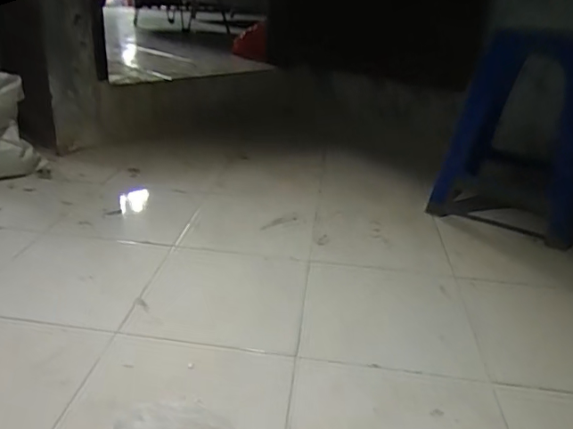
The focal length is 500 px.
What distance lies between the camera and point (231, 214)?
1444 mm

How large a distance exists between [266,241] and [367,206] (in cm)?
34.4

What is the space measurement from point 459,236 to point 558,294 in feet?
0.922

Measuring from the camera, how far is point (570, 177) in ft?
4.451

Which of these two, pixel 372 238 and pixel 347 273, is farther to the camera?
pixel 372 238

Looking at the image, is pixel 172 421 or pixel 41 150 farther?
pixel 41 150

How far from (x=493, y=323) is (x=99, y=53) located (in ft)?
5.248

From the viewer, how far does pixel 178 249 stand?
1170 mm

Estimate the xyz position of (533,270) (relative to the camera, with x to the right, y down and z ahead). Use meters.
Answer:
(0.544, 0.123, 1.136)

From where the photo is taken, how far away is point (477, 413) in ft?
2.424

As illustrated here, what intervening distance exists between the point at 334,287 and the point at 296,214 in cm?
33.3

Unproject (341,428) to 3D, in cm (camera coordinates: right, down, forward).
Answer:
(7.7, 29.9, 70.7)

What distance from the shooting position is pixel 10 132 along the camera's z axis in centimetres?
155.1

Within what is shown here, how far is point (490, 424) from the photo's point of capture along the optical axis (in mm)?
719

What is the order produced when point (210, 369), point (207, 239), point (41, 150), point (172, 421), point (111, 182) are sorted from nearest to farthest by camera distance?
point (172, 421) < point (210, 369) < point (207, 239) < point (111, 182) < point (41, 150)

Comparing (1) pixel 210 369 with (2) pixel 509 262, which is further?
(2) pixel 509 262

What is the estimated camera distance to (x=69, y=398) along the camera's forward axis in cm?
72.1

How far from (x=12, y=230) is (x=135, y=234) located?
1.012ft

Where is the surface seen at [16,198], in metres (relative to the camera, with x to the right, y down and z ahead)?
(-0.779, -0.045, 1.428)

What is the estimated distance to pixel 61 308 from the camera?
0.936 meters

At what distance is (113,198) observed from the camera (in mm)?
1456

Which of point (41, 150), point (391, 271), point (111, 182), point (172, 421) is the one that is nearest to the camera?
point (172, 421)

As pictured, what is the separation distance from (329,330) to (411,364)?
0.170 metres
